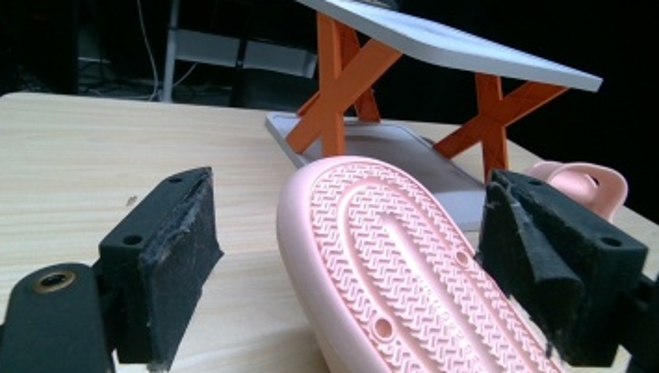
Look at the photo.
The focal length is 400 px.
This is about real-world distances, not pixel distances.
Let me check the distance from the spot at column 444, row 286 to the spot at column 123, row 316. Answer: Approximately 15.6 centimeters.
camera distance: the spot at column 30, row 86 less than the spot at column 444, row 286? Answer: No.
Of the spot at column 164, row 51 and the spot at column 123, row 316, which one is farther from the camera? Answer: The spot at column 164, row 51.
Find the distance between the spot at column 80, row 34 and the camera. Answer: Approximately 191.2 centimeters.
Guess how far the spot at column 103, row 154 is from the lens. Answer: Approximately 36.5 centimeters.
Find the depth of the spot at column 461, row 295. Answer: Approximately 19.3 centimeters.
